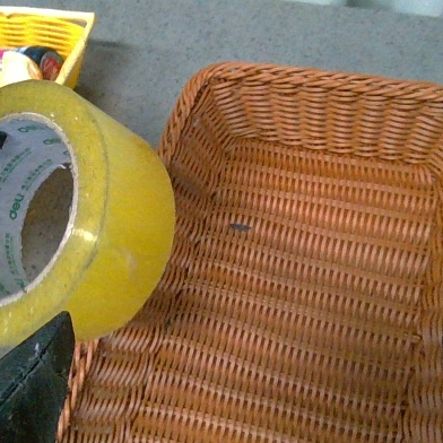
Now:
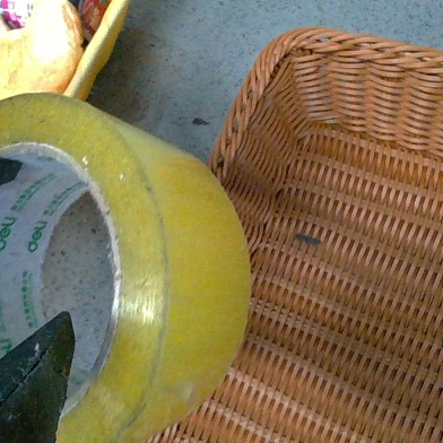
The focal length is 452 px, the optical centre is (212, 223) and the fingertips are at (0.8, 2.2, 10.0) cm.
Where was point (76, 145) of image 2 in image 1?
[46, 107]
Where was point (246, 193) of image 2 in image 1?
[185, 192]
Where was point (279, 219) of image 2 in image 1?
[215, 214]
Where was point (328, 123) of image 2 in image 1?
[248, 137]
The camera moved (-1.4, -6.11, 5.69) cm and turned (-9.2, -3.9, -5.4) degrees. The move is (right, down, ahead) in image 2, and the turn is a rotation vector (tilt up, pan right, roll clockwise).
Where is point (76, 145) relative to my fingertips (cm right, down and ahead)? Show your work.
Same point in image 1: (46, 107)
Lens distortion: small
With the camera's turn undone = (46, 107) rotated by (9.2, 3.9, 5.4) degrees = (87, 15)
Disparity in y = 15 - 145 = -130 px
Pixels from centre = 15 - 223 = -208 px
Depth = (focal length · move down - pixels from centre · move ahead) / disparity = (452 · (-6.11) - (-208) · 5.69) / (-130) = (-2761.72 - (-1183.52)) / (-130) = -1578.2 / (-130) = 12.1 cm
Right of the camera = (x - centre x) · depth / focal length = (76 - 212) · 12.1 / 452 = -3.6 cm
Down from the camera = (y - centre y) · depth / focal length = (145 - 223) · 12.1 / 452 = -2.1 cm
From the fingertips = (right, down, depth) - fingertips = (-3.6, -2.1, 12.1) - (0.8, 2.2, 10.0) = (-4.4, -4.3, 2.1) cm
Between the fingers? no
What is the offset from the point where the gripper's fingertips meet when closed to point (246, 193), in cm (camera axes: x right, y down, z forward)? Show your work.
Same point in image 1: (185, 192)
Lens distortion: small
With the camera's turn undone = (185, 192) rotated by (9.2, 3.9, 5.4) degrees = (222, 117)
Disparity in y = 117 - 193 = -76 px
Pixels from centre = 117 - 223 = -106 px
Depth = (focal length · move down - pixels from centre · move ahead) / disparity = (452 · (-6.11) - (-106) · 5.69) / (-76) = (-2761.72 - (-603.14)) / (-76) = -2158.58 / (-76) = 28.4 cm
Right of the camera = (x - centre x) · depth / focal length = (246 - 212) · 28.4 / 452 = 2.1 cm
Down from the camera = (y - centre y) · depth / focal length = (193 - 223) · 28.4 / 452 = -1.9 cm
From the fingertips = (right, down, depth) - fingertips = (2.1, -1.9, 28.4) - (0.8, 2.2, 10.0) = (1.3, -4.1, 18.4) cm
Between the fingers? no
